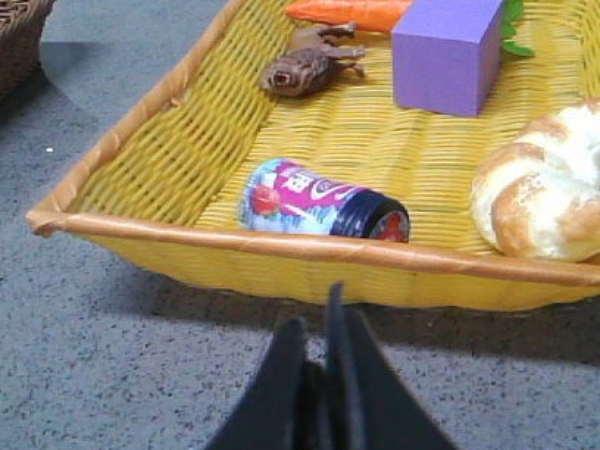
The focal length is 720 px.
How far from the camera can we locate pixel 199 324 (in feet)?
1.208

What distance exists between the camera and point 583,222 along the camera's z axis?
0.311 metres

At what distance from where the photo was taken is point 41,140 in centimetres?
55.1

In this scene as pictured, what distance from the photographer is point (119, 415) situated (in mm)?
329

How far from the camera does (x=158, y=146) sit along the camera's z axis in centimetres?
42.9

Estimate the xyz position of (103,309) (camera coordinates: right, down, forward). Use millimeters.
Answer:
(-103, 44, 386)

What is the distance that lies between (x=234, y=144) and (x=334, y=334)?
0.385m

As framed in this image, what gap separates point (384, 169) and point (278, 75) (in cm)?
11.6

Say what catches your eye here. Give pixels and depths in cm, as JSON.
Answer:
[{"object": "croissant", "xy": [556, 183], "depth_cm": 32.6}, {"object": "yellow basket", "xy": [358, 256], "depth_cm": 29.8}, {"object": "bottle", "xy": [321, 203], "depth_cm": 34.7}]

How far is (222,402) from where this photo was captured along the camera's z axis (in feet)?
1.073

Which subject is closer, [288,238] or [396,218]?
[288,238]

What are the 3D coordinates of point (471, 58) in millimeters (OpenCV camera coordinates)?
(109, -106, 454)

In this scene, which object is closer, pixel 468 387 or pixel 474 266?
pixel 474 266

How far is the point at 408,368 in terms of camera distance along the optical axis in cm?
33.0

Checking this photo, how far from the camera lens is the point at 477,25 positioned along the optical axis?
459 mm

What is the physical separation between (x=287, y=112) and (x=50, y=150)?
17.7 cm

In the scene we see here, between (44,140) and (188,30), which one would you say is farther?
(188,30)

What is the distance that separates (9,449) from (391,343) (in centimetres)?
17.3
